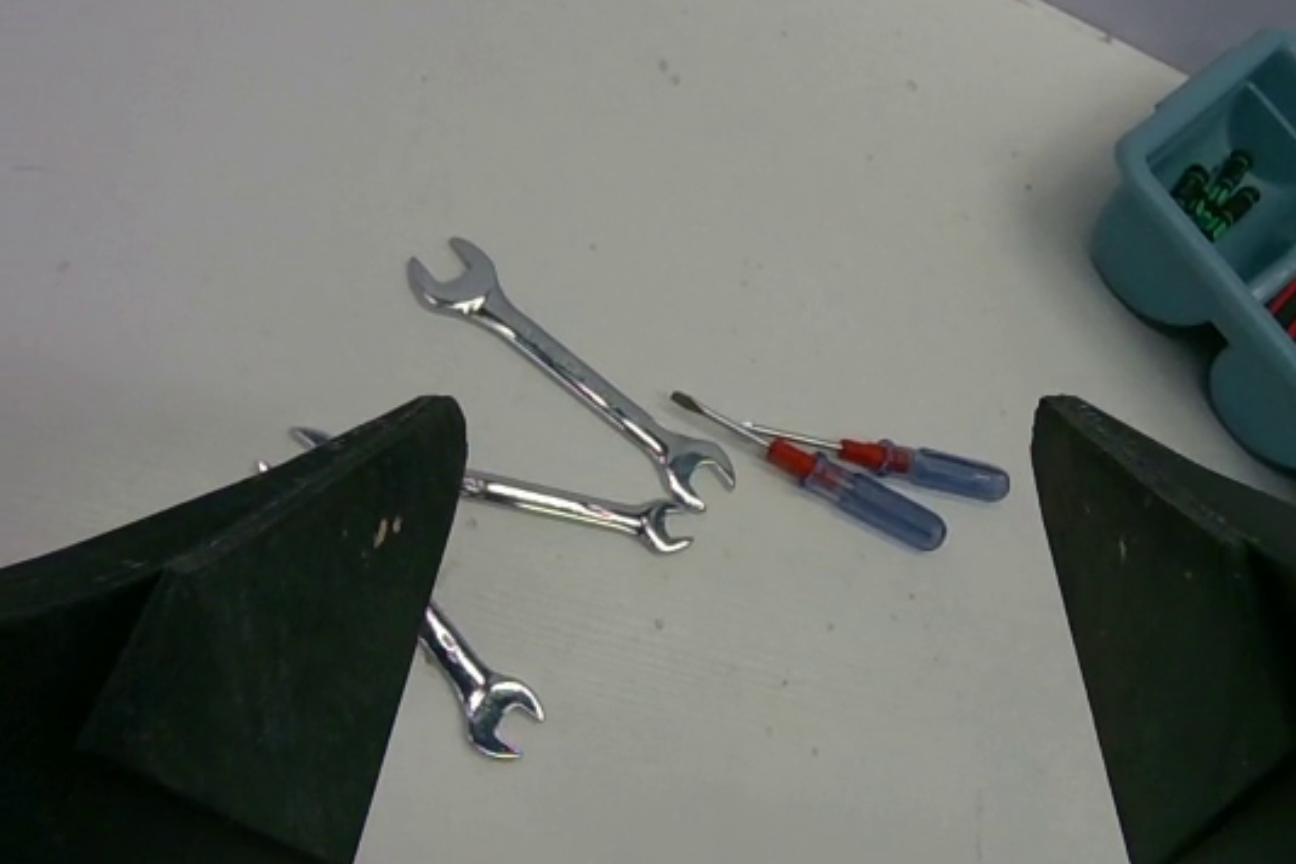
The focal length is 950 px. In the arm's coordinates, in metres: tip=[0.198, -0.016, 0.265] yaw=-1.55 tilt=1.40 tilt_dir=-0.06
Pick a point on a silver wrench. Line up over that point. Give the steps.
Silver wrench: at (489, 692)
Where the gripper would land: (477, 663)
Error right in the image ≈ 0.006 m
Error up in the image ≈ -0.011 m
Image right, in the arm's axes = (cos(yaw), sin(yaw)) = (cos(-1.55), sin(-1.55)) = (0.021, -1.000)
Image up, in the arm's axes = (-sin(yaw), cos(yaw)) = (1.000, 0.021)
Move = error right × image right + error up × image up = 0.006 × (0.021, -1.000) + (-0.011) × (1.000, 0.021) = (-0.011, -0.006) m
Goal = tip + move = (0.198, -0.016) + (-0.011, -0.006) = (0.187, -0.022) m
Length of the move = √((-0.011)² + (-0.006)²) = 0.013 m
Lined up to begin with (within 0.02 m)? 0.013 < 0.02, so yes
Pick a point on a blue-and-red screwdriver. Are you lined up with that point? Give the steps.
Blue-and-red screwdriver: at (865, 498)
Where the gripper would land: (477, 663)
Error right in the image ≈ 0.177 m
Error up in the image ≈ 0.088 m
Image right, in the arm's axes = (cos(yaw), sin(yaw)) = (cos(-1.55), sin(-1.55)) = (0.021, -1.000)
Image up, in the arm's axes = (-sin(yaw), cos(yaw)) = (1.000, 0.021)
Move = error right × image right + error up × image up = 0.177 × (0.021, -1.000) + 0.088 × (1.000, 0.021) = (0.092, -0.175) m
Goal = tip + move = (0.198, -0.016) + (0.092, -0.175) = (0.290, -0.191) m
Length of the move = √(0.092² + (-0.175)²) = 0.198 m
Lined up (within 0.02 m)? 0.198 ≥ 0.02, so no
